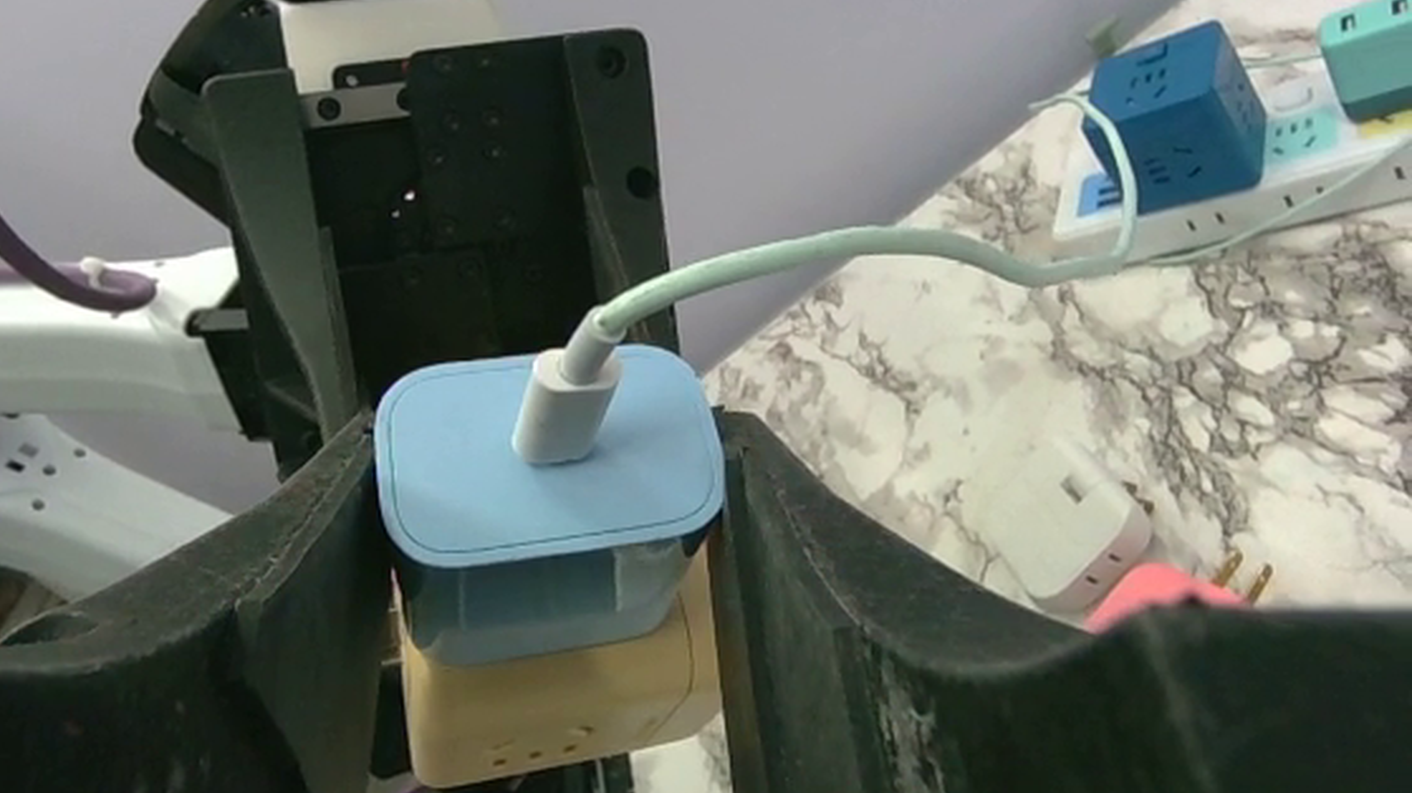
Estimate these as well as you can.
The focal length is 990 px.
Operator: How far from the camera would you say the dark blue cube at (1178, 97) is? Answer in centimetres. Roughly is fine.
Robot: Somewhere near 44 centimetres.
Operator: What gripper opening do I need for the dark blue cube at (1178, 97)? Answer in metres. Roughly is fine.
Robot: Around 0.07 metres across.
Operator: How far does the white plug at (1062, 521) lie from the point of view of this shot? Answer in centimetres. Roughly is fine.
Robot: Roughly 41 centimetres from the viewpoint.
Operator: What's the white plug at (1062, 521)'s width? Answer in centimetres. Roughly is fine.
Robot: I'd estimate 6 centimetres.
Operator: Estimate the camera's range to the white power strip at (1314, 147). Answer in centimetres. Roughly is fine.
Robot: Maybe 45 centimetres.
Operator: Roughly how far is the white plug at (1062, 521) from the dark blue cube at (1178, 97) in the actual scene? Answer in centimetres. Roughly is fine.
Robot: Roughly 20 centimetres in a straight line.
